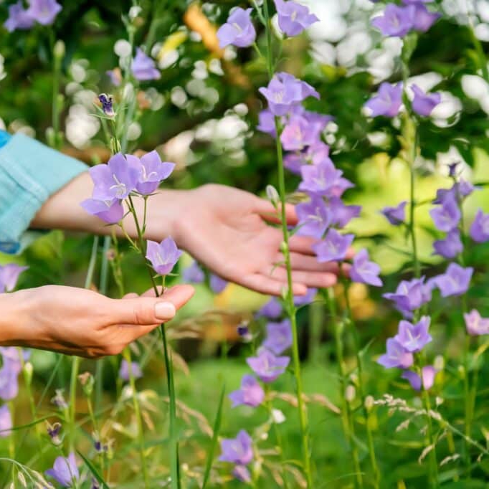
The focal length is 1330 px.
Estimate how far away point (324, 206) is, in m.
1.430
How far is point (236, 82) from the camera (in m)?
1.870
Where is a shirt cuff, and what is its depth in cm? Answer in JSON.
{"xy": [16, 191], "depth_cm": 157.8}
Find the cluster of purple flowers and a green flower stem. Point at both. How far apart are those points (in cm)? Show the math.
Cluster of purple flowers: at (313, 174), depth ~ 142.3 cm
Green flower stem: at (169, 362), depth ~ 123.3 cm
Difference in the image plane ~ 24.6 cm
Depth difference = 142.3 - 123.3 = 19.0 cm
Total distance = sqrt(difference in the image plane**2 + depth difference**2) = sqrt(24.6**2 + 19.0**2) = 31.1 cm
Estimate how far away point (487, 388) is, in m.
1.604
